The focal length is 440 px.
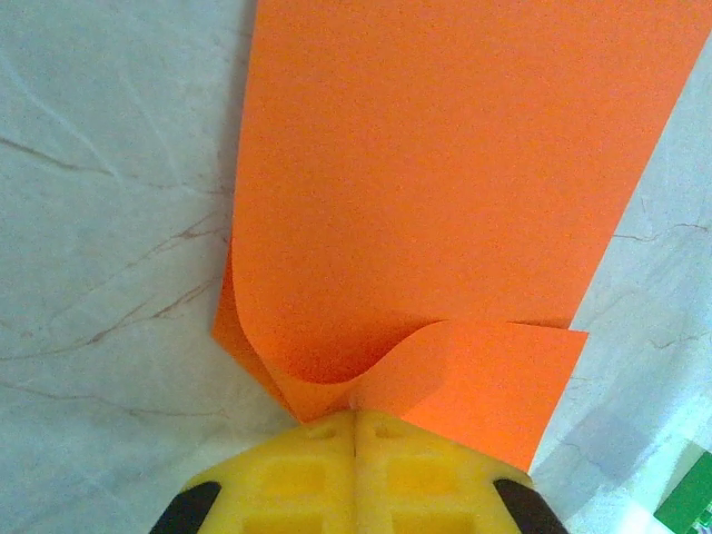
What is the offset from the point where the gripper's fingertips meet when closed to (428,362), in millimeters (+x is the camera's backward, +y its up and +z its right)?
(-4, 14, 17)

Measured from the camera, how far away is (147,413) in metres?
0.07

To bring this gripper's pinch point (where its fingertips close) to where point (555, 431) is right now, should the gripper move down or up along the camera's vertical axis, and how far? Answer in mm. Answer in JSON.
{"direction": "down", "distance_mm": 23}

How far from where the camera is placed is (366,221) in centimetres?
7.2

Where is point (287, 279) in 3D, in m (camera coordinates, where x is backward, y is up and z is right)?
(-0.069, -0.002, -0.010)

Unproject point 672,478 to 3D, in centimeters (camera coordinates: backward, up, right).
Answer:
(-30.1, -14.6, 22.4)

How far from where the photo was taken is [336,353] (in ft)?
0.26

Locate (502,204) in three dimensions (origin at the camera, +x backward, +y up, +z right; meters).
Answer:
(-0.089, 0.013, 0.031)

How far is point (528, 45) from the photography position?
7.5 cm

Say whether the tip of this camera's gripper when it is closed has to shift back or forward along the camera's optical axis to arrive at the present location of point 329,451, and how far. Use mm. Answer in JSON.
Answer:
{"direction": "back", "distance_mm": 21}

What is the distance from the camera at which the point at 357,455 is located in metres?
0.07

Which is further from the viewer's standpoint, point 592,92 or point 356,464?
point 592,92

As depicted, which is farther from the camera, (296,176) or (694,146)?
(694,146)

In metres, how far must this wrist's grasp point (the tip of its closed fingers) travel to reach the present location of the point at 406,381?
0.02

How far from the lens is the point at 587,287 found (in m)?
0.12

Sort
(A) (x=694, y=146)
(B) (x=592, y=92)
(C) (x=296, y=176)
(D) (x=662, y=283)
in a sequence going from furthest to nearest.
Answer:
(D) (x=662, y=283)
(A) (x=694, y=146)
(B) (x=592, y=92)
(C) (x=296, y=176)

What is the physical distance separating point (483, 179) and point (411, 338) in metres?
0.04

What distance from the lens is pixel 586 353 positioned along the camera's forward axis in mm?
142

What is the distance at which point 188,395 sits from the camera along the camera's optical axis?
70mm

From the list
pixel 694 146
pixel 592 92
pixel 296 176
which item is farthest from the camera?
pixel 694 146

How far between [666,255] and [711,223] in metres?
0.03

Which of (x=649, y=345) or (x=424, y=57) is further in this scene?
(x=649, y=345)

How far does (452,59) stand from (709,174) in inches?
4.59

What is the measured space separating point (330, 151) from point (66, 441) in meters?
0.06

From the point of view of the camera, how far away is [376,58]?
0.202 ft

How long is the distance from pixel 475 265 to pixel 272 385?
0.157 feet

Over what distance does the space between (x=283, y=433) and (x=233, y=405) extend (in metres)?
0.01
